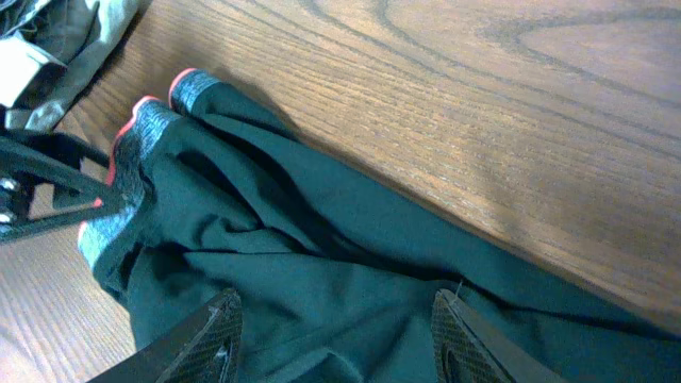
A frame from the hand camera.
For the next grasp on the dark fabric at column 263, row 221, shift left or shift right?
left

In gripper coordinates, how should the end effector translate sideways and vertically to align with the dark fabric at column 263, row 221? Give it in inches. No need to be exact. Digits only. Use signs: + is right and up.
(-2, -2)

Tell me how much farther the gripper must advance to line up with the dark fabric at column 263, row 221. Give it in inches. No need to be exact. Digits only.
5

